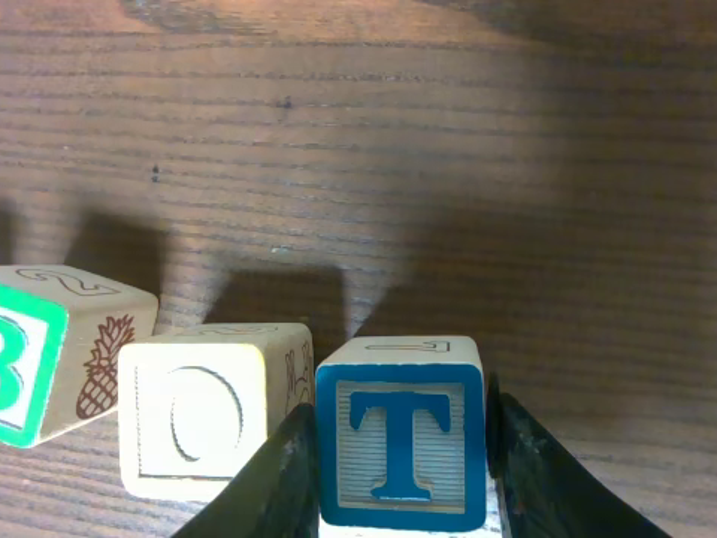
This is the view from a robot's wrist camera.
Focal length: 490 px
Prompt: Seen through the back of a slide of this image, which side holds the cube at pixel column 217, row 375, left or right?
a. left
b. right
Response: b.

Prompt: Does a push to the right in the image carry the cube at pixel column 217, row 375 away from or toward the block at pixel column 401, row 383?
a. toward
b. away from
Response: a.

